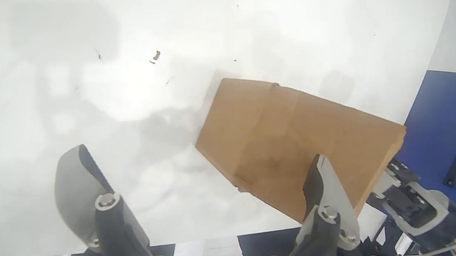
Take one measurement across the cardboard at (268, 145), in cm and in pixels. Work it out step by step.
Physical size ≈ 14.7 cm
Edges: (204, 123), (375, 182)
Size in pixels = √((375 - 204)² + (182 - 123)²) = 181 px
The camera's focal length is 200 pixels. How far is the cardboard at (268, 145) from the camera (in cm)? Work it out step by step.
Distance = focal length · physical size / size in pixels = 200 · 14.7 / 181 = 16.2 cm
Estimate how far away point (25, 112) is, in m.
0.142
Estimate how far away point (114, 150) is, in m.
0.180
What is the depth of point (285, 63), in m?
0.227
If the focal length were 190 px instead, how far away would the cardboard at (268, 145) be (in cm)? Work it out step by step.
Distance = focal length · physical size / size in pixels = 190 · 14.7 / 181 = 15.4 cm
